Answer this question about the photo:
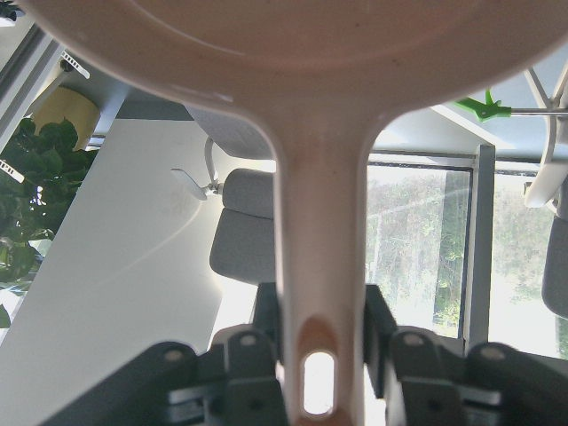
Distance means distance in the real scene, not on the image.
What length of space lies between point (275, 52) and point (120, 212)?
1396mm

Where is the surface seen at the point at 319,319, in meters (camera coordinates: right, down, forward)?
(0.010, 0.034, 0.128)

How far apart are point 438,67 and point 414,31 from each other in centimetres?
1.7

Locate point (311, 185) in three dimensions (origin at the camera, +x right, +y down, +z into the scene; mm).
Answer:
(7, -8, 127)

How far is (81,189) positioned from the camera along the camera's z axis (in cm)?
150.1

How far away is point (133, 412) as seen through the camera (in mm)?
86

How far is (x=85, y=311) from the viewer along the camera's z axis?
4.399 feet

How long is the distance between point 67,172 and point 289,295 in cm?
171.8

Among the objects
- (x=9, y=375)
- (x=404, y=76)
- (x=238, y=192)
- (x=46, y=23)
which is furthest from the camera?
(x=9, y=375)

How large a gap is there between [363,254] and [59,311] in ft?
4.928

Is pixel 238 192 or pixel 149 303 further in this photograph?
pixel 149 303

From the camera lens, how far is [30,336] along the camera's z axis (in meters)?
1.374

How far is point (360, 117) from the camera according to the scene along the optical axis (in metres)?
0.128

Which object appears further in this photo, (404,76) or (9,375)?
(9,375)

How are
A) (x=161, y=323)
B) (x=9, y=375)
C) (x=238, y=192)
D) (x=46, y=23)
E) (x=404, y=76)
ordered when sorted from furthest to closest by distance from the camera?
(x=9, y=375)
(x=161, y=323)
(x=238, y=192)
(x=404, y=76)
(x=46, y=23)

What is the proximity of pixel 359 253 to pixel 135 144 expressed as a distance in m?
1.491

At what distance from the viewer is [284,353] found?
0.133 meters

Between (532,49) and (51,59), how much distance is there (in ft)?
1.420

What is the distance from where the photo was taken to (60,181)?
160.3 centimetres

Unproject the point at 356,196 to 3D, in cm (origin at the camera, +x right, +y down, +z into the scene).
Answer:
(2.1, -0.5, 12.9)

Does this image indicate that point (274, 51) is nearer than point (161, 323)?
Yes

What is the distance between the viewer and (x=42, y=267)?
1.449m

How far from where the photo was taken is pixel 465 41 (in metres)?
0.135
